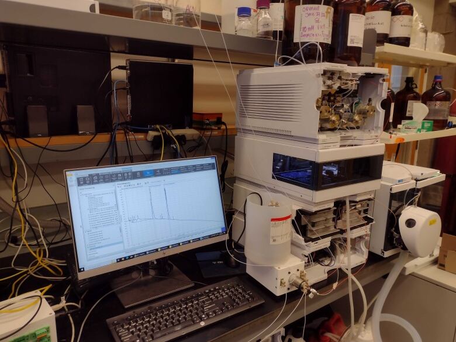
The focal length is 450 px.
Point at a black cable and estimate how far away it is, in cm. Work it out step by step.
Position in the image: (225, 160)
Endpoints: (222, 192), (225, 123)
Span in pixels = √((225 − 222)² + (192 − 123)²) = 69 px
True span ≈ 28.2 cm
Depth = focal length × true span ÷ span in pixels = 450 × 28.2 ÷ 69 = 183.9 cm
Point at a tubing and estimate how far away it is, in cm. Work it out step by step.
Position in the image: (349, 264)
Endpoints: (347, 196), (352, 338)
Span in pixels = √((352 − 347)² + (338 − 196)²) = 142 px
True span ≈ 44.2 cm
Depth = focal length × true span ÷ span in pixels = 450 × 44.2 ÷ 142 = 140.1 cm
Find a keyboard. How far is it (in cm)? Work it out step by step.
Position in the image: (185, 313)
Endpoints: (112, 332), (255, 293)
Span in pixels = √((255 − 112)² + (332 − 293)²) = 148 px
True span ≈ 40.0 cm
Depth = focal length × true span ÷ span in pixels = 450 × 40.0 ÷ 148 = 121.6 cm
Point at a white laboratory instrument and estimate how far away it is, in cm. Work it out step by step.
Position in the image: (306, 166)
Endpoints: (292, 289), (318, 65)
Span in pixels = √((318 − 292)² + (289 − 65)²) = 226 px
True span ≈ 70.1 cm
Depth = focal length × true span ÷ span in pixels = 450 × 70.1 ÷ 226 = 139.6 cm
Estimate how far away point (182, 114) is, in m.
1.638
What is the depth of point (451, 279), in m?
1.769
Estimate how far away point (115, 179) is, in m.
1.267
